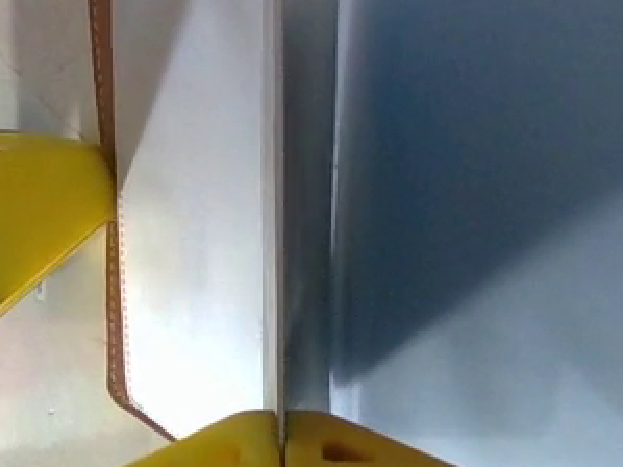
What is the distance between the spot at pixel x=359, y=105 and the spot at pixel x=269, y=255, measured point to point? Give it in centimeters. About 3.2 centimeters.
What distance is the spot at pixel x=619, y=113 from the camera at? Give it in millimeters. Somewhere near 93 millimeters.
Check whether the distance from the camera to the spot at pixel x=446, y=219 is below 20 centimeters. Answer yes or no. Yes.
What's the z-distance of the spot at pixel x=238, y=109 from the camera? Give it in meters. Somewhere near 0.141 meters.
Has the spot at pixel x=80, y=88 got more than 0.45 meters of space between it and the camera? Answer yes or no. No.
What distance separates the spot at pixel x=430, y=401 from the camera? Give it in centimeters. 12.0 centimeters.
